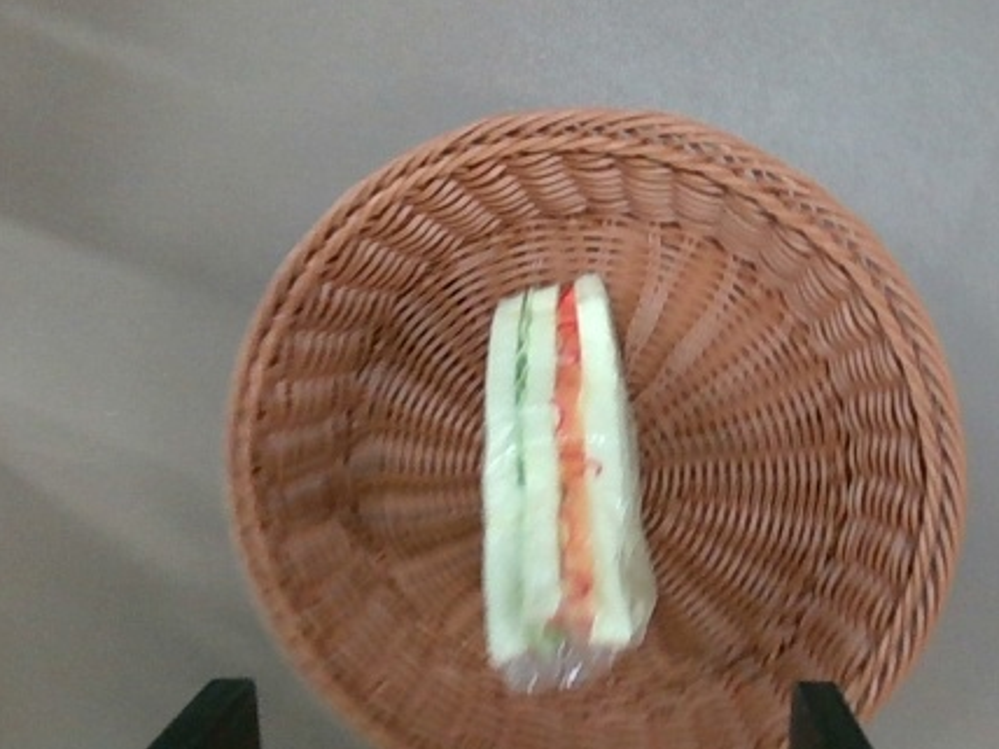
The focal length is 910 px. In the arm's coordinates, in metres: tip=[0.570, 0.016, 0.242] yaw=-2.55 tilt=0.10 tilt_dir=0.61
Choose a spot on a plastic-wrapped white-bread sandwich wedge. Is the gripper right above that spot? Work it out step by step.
Plastic-wrapped white-bread sandwich wedge: at (570, 584)
Where the gripper would land: (605, 484)
Offset right in the picture ≈ -0.010 m
Offset up in the picture ≈ -0.027 m
Picture right, in the arm's axes = (cos(yaw), sin(yaw)) = (cos(-2.55), sin(-2.55)) = (-0.830, -0.558)
Picture up, in the arm's axes = (-sin(yaw), cos(yaw)) = (0.558, -0.830)
Move = offset right * picture right + offset up * picture up = -0.010 * (-0.830, -0.558) + (-0.027) * (0.558, -0.830) = (-0.007, 0.028) m
Target = tip + move = (0.570, 0.016) + (-0.007, 0.028) = (0.563, 0.044) m
Distance to move = sqrt((-0.007)^2 + 0.028^2) = 0.029 m
Lined up (within 0.02 m)? 0.029 >= 0.02, so no
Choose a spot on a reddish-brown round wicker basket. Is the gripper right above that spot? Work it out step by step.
Reddish-brown round wicker basket: at (797, 416)
Where the gripper would land: (605, 484)
Offset right in the picture ≈ 0.073 m
Offset up in the picture ≈ 0.009 m
Picture right, in the arm's axes = (cos(yaw), sin(yaw)) = (cos(-2.55), sin(-2.55)) = (-0.830, -0.558)
Picture up, in the arm's axes = (-sin(yaw), cos(yaw)) = (0.558, -0.830)
Move = offset right * picture right + offset up * picture up = 0.073 * (-0.830, -0.558) + 0.009 * (0.558, -0.830) = (-0.056, -0.048) m
Target = tip + move = (0.570, 0.016) + (-0.056, -0.048) = (0.514, -0.032) m
Distance to move = sqrt((-0.056)^2 + (-0.048)^2) = 0.074 m
Lined up (within 0.02 m)? 0.074 >= 0.02, so no
